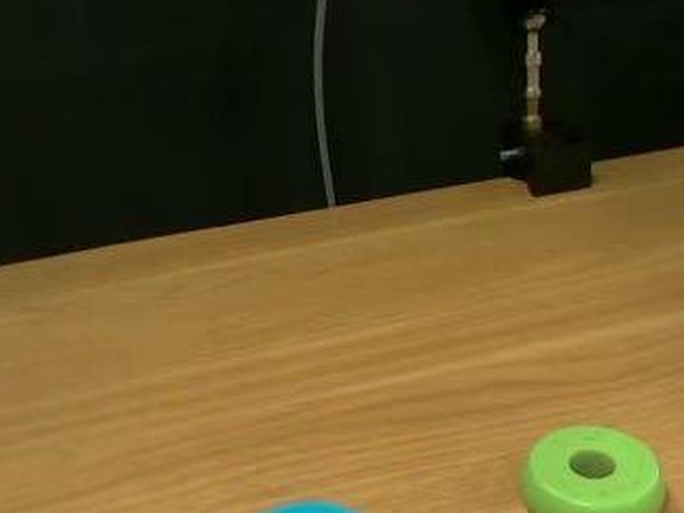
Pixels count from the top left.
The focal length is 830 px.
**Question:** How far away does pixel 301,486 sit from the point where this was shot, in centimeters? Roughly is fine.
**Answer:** Approximately 34 cm.

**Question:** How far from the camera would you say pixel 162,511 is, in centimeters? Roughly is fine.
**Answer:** That's 33 cm.

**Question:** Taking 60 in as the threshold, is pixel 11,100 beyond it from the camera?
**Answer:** No.

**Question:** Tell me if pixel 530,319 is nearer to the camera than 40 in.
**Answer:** Yes.

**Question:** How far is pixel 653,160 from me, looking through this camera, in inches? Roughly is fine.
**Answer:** About 25 in.

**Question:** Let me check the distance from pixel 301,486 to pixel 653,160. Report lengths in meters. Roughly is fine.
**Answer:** Best guess: 0.43 m.

